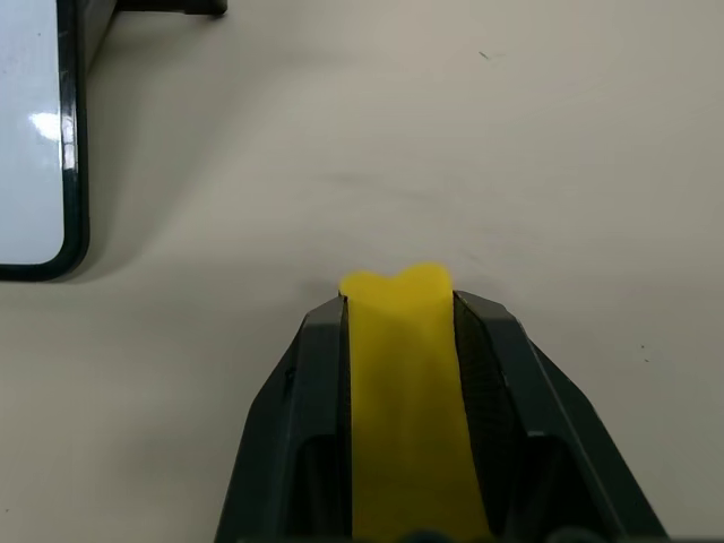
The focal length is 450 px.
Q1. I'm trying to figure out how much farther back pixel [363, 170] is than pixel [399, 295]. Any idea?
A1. Estimated 3.9cm.

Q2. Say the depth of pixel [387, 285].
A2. Pixel [387, 285] sits about 10.2cm away.

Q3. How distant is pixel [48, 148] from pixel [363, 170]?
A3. Roughly 8.8cm.

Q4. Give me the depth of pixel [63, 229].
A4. About 11.9cm.

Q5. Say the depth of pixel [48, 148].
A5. Looks like 11.9cm.

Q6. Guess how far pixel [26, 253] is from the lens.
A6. The camera is 12.0cm from pixel [26, 253].

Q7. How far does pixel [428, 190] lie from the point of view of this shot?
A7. Around 13.8cm.

